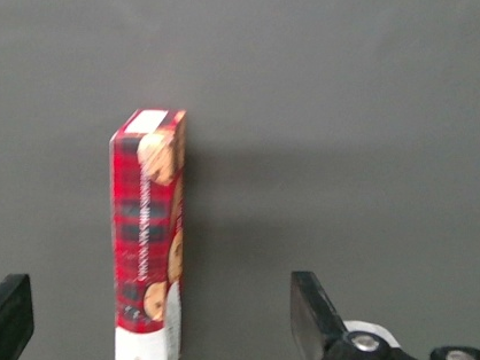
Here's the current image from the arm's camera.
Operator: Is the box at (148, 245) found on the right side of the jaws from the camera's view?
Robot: No.
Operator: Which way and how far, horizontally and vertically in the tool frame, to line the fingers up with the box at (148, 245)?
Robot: 0.017 m to the left, then 0.054 m down.
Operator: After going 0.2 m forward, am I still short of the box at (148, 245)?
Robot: No.
